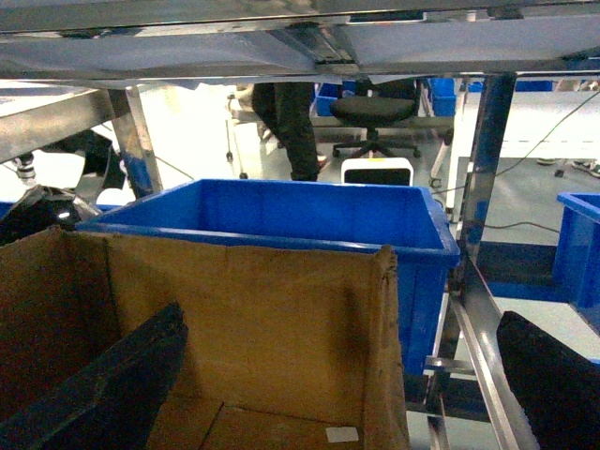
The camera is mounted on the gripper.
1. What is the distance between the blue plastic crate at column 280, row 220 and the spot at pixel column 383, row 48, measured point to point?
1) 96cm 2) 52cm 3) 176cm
2
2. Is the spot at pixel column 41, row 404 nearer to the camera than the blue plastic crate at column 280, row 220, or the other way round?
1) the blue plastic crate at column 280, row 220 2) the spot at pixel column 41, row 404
2
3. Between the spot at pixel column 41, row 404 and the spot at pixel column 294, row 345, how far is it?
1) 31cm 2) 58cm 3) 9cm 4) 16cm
1
